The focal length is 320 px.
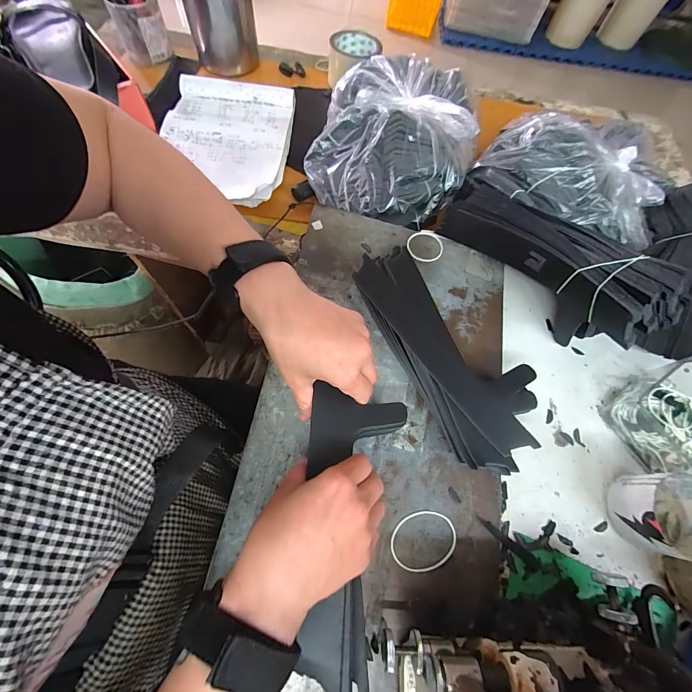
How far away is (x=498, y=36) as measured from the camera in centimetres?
203.8

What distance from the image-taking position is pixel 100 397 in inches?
6.11

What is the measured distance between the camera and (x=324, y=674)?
0.223m

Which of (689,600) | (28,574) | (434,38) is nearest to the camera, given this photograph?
(28,574)

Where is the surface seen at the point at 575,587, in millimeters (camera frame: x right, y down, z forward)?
(204, 215, 287)

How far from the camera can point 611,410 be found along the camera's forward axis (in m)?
0.350

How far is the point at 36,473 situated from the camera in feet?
0.429

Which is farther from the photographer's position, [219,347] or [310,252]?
[219,347]

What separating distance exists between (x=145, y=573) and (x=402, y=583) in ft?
0.666

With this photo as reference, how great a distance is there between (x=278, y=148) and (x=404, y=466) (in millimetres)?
498

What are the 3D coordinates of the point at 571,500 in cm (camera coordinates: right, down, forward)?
(22.4, 15.4, 32.0)

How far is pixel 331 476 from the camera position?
0.726 feet

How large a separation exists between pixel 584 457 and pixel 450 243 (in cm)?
28.4

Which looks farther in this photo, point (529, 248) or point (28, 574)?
point (529, 248)

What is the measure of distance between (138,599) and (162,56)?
31.36 inches

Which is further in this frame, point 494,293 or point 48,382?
point 494,293

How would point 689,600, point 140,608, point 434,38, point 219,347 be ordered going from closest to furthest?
point 140,608 → point 689,600 → point 219,347 → point 434,38

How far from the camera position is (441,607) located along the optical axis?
27.6 centimetres

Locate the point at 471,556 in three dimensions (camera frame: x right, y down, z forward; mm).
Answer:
(114, 192, 294)

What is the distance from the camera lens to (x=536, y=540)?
303 millimetres

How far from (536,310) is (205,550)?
43.9 cm

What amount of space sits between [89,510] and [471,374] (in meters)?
0.294

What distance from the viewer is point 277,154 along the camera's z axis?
505 millimetres
